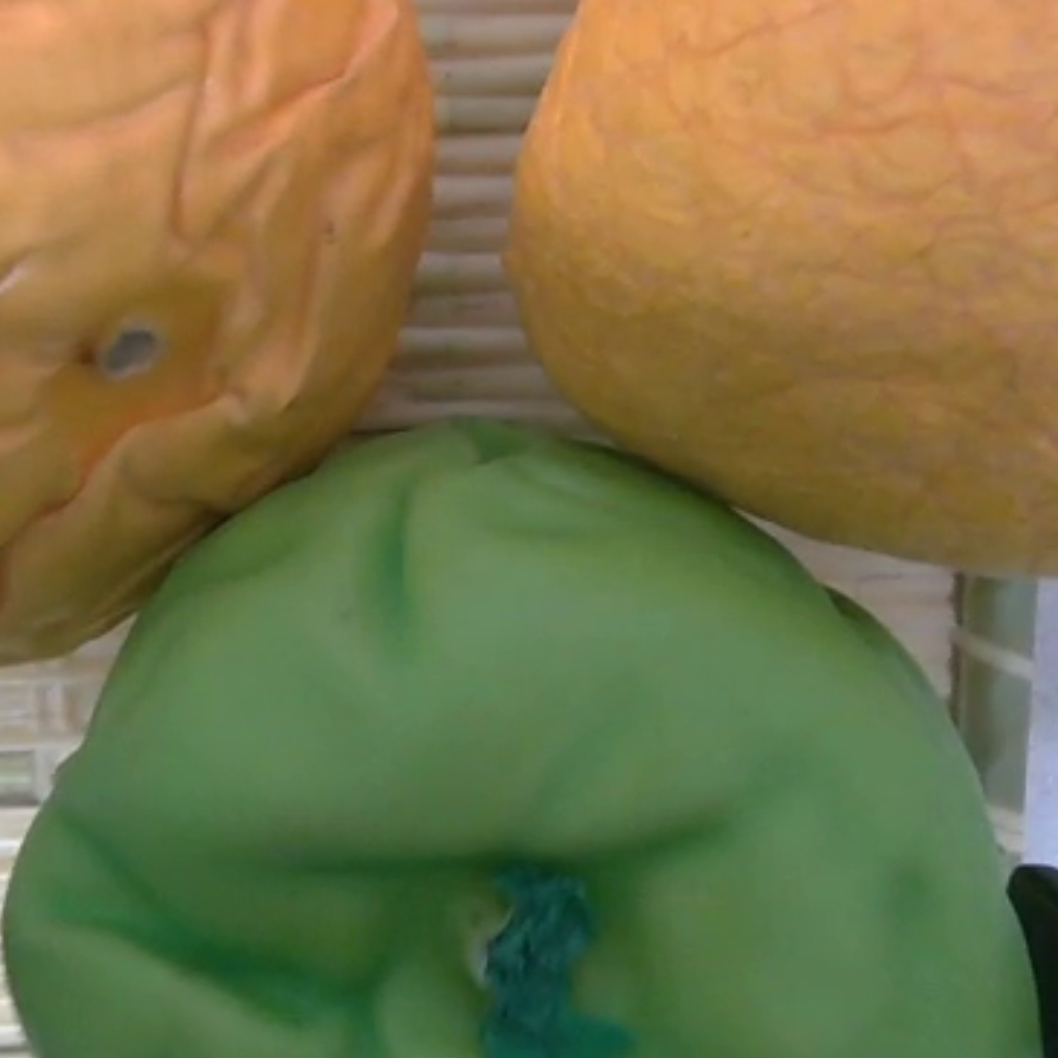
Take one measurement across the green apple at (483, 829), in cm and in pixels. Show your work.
True size ≈ 5.9 cm
Opposite edges: (33, 829), (986, 829)
Size in the image = 986 - 33 = 953 px
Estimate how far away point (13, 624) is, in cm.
7.9
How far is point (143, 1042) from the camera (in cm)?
6.5
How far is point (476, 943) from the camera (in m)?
0.06
